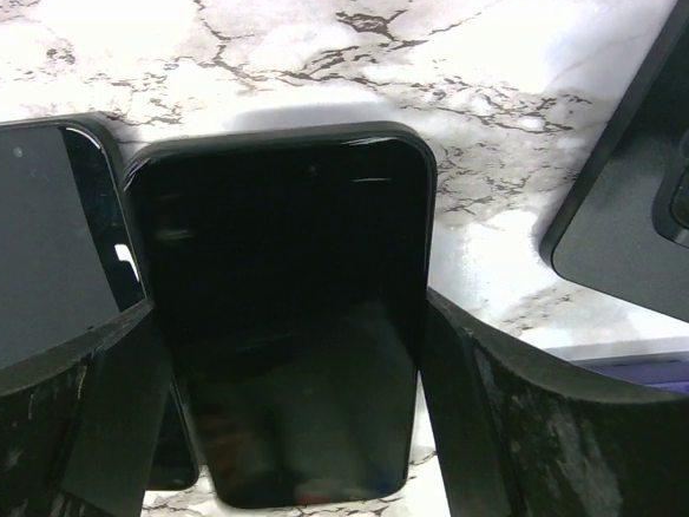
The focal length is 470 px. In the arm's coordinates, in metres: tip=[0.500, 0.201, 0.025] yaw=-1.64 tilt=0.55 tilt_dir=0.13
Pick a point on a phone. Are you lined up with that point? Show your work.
Phone: at (286, 239)
Where the gripper would land: (295, 297)
Gap right in the picture ~ 0.000 m
Gap up in the picture ~ 0.026 m
Picture right, in the arm's axes = (cos(yaw), sin(yaw)) = (cos(-1.64), sin(-1.64)) = (-0.069, -0.998)
Picture up, in the arm's axes = (-sin(yaw), cos(yaw)) = (0.998, -0.069)
Move = gap right * picture right + gap up * picture up = 0.000 * (-0.069, -0.998) + 0.026 * (0.998, -0.069) = (0.026, -0.002) m
Goal = tip + move = (0.500, 0.201) + (0.026, -0.002) = (0.526, 0.199) m
Length of the move = sqrt(0.026**2 + (-0.002)**2) = 0.026 m
Lined up (within 0.02 m)? 0.026 >= 0.02, so no
